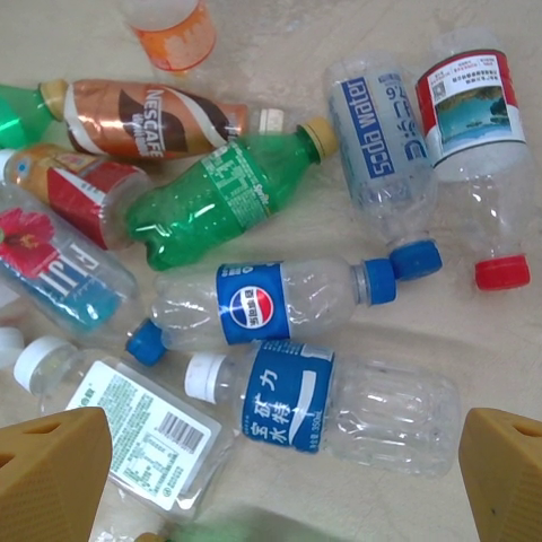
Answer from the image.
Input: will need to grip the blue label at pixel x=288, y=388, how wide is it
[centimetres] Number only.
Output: 4.5
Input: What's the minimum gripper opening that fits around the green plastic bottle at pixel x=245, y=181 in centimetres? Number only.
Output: 5.7
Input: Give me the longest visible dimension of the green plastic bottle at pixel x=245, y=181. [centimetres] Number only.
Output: 15.3
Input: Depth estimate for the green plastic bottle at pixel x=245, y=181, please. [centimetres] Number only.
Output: 29.7
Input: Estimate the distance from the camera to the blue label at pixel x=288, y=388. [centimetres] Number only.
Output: 24.9
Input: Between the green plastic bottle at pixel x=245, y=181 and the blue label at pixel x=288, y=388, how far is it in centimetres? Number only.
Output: 13.7
